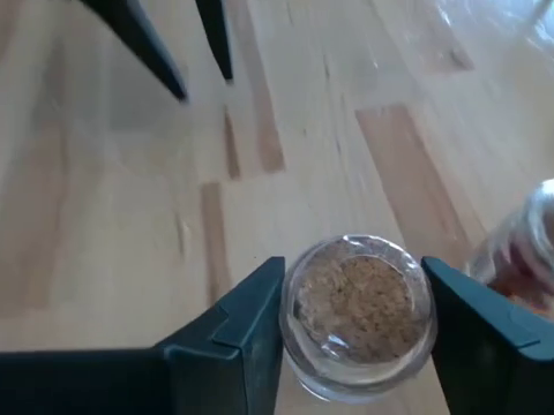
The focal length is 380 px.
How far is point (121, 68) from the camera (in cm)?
22.0
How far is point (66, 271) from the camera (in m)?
0.154
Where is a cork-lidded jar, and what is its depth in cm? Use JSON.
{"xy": [356, 317], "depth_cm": 8.5}
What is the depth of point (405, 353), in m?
0.083
